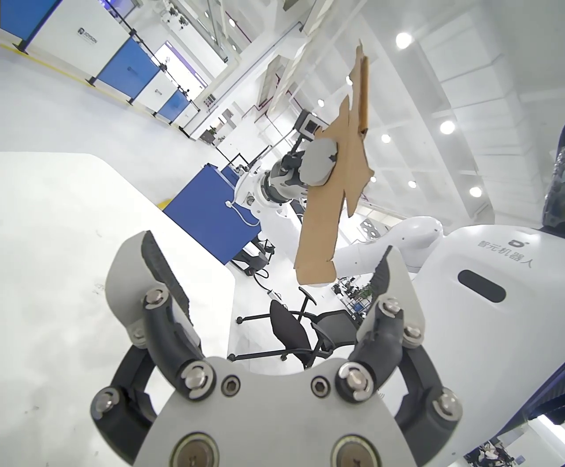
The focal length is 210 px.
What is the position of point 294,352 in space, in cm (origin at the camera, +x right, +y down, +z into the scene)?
(13.0, 75.4, 139.3)

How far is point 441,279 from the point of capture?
34.1 centimetres

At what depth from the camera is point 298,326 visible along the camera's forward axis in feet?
5.447

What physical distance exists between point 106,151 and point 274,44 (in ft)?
13.556

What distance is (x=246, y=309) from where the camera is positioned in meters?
2.148

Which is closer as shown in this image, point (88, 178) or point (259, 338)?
point (88, 178)

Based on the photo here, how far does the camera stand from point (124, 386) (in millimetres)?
71

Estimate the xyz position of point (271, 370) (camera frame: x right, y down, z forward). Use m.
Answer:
(-0.032, 1.091, 1.736)

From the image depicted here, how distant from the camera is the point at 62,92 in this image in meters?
2.187

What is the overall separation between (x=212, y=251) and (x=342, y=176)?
152.7 cm

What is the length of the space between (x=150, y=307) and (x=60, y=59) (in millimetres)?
4498

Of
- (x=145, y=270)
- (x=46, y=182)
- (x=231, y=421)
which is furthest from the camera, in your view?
(x=46, y=182)

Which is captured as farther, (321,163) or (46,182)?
(46,182)

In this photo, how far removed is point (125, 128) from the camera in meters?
3.014

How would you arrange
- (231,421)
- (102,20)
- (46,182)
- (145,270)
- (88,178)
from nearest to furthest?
(231,421)
(145,270)
(46,182)
(88,178)
(102,20)

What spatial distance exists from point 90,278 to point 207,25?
7410 mm

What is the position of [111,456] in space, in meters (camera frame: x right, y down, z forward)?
(-0.177, 0.234, 0.200)

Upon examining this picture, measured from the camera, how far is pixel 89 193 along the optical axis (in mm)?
469

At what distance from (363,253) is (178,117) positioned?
20.945 ft

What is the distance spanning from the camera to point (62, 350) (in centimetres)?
23.5

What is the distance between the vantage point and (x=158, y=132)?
13.813ft

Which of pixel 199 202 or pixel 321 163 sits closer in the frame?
pixel 321 163

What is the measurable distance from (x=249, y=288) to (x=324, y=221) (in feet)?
8.022
